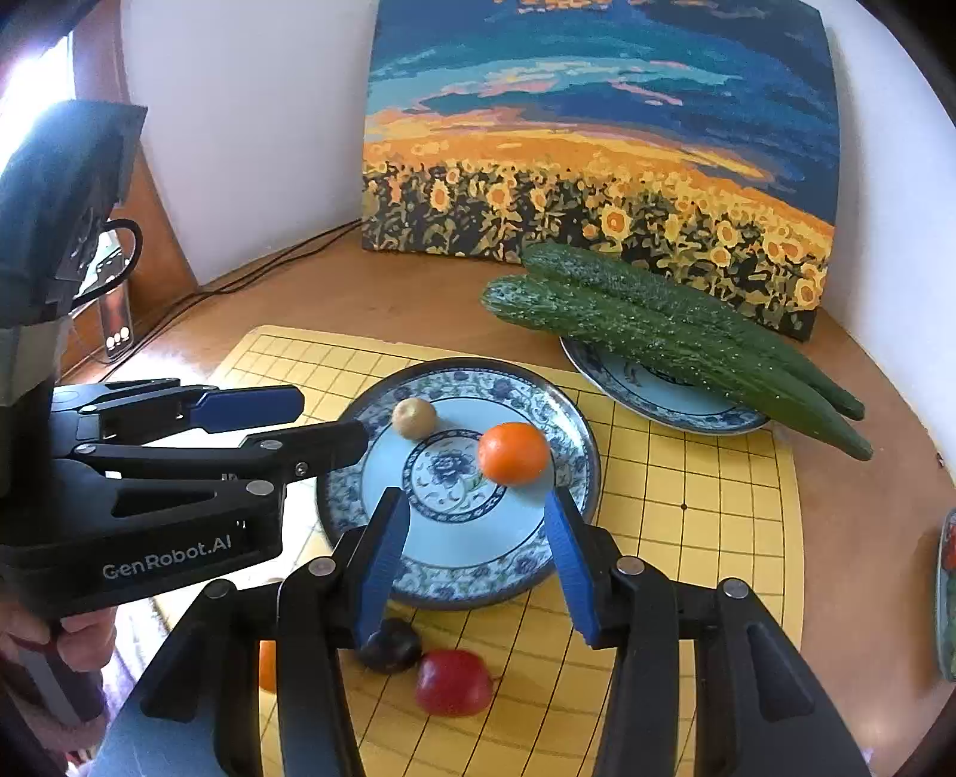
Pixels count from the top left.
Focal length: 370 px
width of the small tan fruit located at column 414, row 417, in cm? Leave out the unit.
2.5

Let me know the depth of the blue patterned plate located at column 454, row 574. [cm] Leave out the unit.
15.7

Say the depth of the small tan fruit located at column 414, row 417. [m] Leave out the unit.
0.197

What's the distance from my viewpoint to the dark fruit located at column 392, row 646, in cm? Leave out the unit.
11.9

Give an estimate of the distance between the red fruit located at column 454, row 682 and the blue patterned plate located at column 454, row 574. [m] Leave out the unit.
0.055

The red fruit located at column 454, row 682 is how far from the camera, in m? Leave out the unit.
0.107

